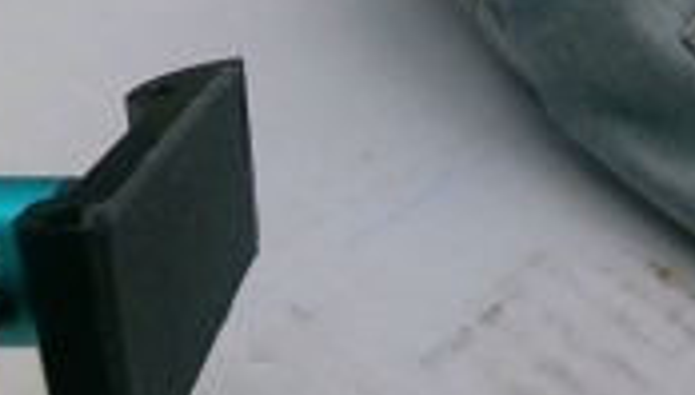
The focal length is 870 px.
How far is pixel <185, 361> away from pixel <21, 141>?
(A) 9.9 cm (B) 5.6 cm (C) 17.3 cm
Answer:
C
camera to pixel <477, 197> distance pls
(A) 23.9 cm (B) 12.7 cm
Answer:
A
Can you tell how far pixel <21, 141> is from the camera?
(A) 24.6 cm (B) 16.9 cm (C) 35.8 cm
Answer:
A
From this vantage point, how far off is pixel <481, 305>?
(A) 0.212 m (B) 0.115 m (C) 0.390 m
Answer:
A
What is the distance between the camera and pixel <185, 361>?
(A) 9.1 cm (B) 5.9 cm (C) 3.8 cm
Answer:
A
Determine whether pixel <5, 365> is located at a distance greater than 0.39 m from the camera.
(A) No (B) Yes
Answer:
A
